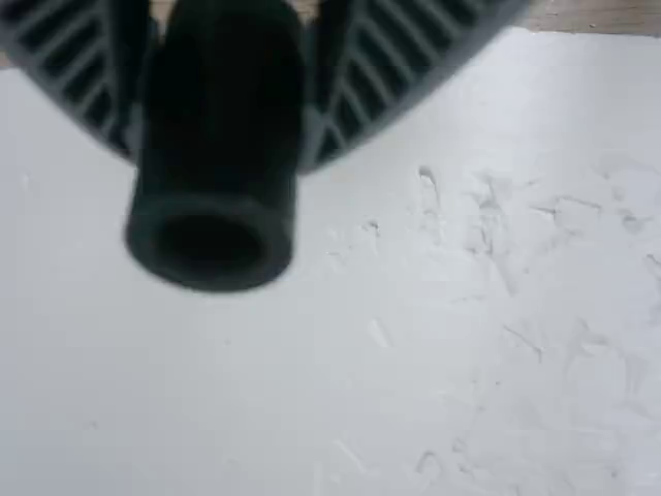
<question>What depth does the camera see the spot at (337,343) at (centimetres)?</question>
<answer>Approximately 26.8 centimetres</answer>
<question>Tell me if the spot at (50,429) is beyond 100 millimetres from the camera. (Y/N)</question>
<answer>Y</answer>
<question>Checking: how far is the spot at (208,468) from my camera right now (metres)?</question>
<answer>Approximately 0.272 metres</answer>
